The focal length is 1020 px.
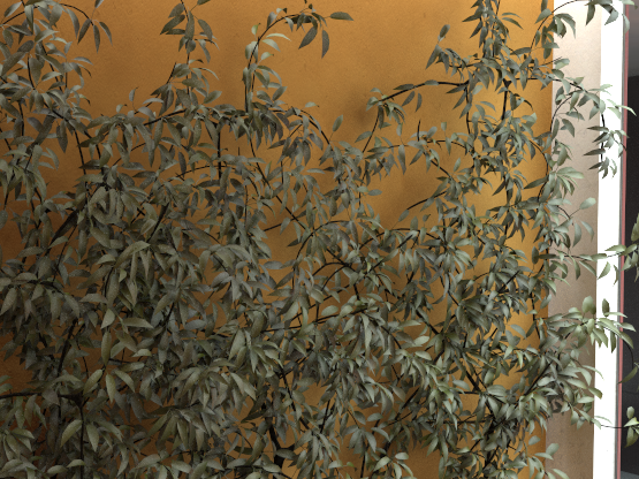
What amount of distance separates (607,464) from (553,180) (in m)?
1.17

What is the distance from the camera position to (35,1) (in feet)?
9.17

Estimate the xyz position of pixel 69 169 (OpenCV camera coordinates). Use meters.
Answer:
(-0.76, -0.21, 3.08)

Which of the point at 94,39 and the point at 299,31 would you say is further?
the point at 299,31

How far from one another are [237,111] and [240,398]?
2.92ft

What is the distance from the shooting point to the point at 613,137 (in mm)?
3789

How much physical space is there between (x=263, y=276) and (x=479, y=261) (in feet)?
3.49

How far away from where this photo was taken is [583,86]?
3.76m

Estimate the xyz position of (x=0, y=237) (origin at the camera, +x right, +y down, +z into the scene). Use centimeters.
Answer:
(-94, -1, 297)

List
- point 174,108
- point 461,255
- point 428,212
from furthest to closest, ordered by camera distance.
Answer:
1. point 428,212
2. point 461,255
3. point 174,108

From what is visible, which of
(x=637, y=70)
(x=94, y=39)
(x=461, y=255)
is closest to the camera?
(x=94, y=39)

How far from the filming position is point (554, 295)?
4135 mm

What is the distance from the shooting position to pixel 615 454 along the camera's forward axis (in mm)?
4013

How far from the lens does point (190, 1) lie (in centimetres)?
330

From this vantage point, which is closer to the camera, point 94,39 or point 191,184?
point 94,39

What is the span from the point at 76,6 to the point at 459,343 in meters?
1.71

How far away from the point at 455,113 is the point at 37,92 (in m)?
1.77

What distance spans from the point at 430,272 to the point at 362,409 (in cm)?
56

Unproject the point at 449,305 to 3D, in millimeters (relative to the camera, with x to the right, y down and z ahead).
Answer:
(451, 230, 3579)

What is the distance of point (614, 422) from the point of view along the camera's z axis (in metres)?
4.01

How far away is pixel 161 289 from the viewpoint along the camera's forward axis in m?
2.99

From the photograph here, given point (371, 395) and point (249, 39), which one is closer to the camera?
point (371, 395)

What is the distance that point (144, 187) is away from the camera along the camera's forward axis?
297 centimetres
